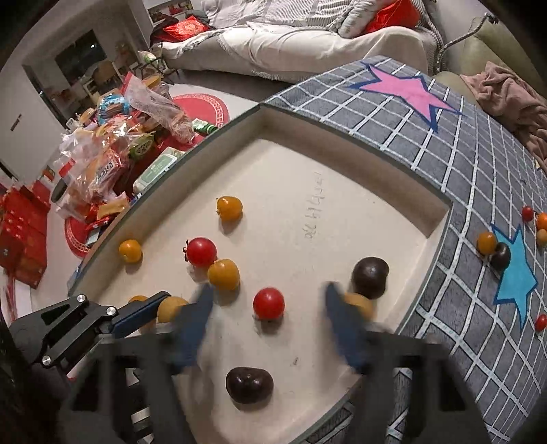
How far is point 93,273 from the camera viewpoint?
14.7 cm

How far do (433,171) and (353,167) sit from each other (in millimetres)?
102

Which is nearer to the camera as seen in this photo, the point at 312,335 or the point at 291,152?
the point at 312,335

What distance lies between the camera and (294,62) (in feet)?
2.67

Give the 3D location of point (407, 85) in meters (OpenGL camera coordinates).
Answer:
(0.258, 0.274, -0.251)

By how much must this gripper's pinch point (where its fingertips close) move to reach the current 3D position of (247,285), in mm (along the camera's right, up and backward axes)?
(-16, 0, -16)

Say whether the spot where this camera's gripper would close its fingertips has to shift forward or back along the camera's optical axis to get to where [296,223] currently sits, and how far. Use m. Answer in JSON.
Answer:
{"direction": "forward", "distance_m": 0.031}

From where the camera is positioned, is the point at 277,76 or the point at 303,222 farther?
the point at 277,76

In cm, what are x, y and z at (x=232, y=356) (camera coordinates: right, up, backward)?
(-2.5, -8.4, -12.5)

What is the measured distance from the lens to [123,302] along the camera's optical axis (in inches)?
6.08

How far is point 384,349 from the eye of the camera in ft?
0.20

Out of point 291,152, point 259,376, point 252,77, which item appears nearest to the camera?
point 259,376

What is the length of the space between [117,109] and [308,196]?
0.79m

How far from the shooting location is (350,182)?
6.69 inches

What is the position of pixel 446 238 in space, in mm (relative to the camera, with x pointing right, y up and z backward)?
(157, -4, -136)

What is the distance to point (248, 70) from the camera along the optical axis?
108.6 cm

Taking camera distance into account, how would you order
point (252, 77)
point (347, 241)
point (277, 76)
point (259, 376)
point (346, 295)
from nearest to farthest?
point (259, 376) < point (346, 295) < point (347, 241) < point (277, 76) < point (252, 77)

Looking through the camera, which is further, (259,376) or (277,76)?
(277,76)

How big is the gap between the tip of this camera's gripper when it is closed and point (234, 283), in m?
0.03

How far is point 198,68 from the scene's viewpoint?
1444 mm

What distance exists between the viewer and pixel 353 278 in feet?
0.41

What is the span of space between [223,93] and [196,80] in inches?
26.90

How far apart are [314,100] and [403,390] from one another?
0.33 metres

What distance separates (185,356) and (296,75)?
1223 millimetres

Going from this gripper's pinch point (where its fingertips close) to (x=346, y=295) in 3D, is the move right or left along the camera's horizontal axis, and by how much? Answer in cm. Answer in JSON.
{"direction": "right", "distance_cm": 4.8}

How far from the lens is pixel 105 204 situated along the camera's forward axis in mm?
395

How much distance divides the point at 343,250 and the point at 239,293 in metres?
0.08
